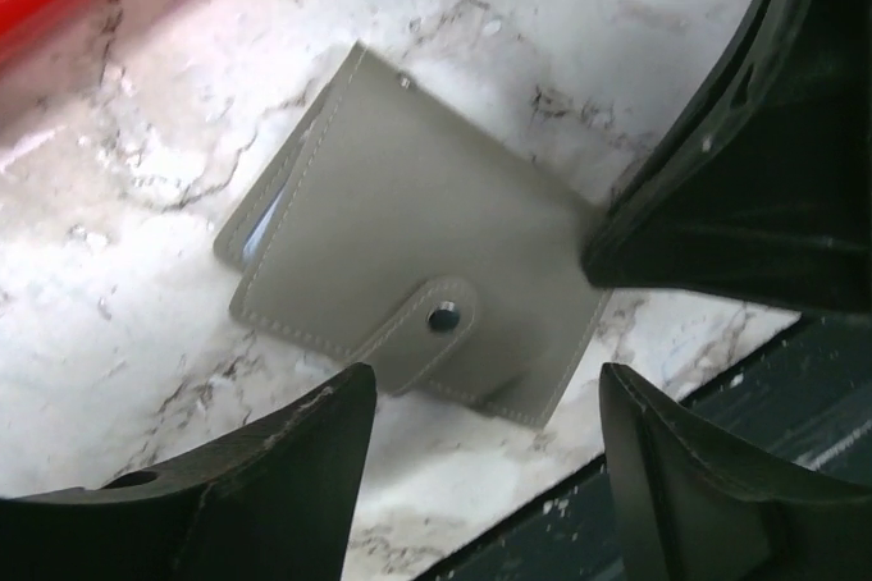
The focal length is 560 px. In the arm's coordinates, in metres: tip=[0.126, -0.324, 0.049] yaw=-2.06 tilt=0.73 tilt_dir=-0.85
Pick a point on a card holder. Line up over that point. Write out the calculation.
Card holder: at (405, 236)
Spot straight below the gripper: (464, 347)
Error right in the image: about -0.017 m
Error up in the image: about 0.036 m
Image right, in the arm's axes = (cos(yaw), sin(yaw)) = (cos(-2.06), sin(-2.06)) = (-0.470, -0.883)
Image up, in the arm's axes = (-sin(yaw), cos(yaw)) = (0.883, -0.470)
Move = error right * image right + error up * image up = -0.017 * (-0.470, -0.883) + 0.036 * (0.883, -0.470) = (0.040, -0.002) m
Target = tip + move = (0.126, -0.324) + (0.040, -0.002) = (0.166, -0.326) m
Length of the move = sqrt(0.040^2 + (-0.002)^2) = 0.040 m
Lined up already (within 0.02 m)? 0.040 >= 0.02, so no
